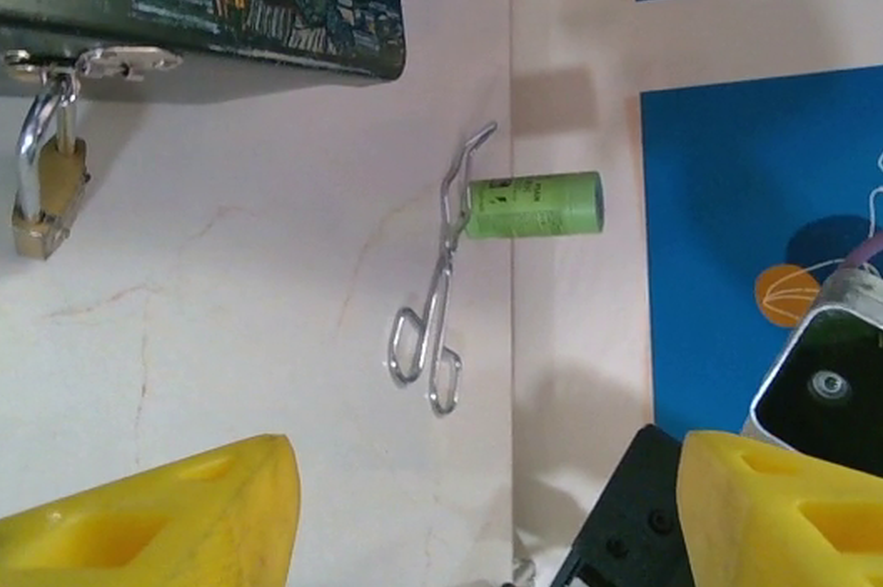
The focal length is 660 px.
What's the minimum gripper opening that fits around the green cylinder in inches? Just the number.
Answer:
1.8
What's your best estimate of how long the green cylinder is in inches? Just the number.
Answer:
4.1
How far is it from the padlock at x=50, y=169 over to the green cylinder at x=555, y=205 in inches? Just the number.
Answer:
14.8
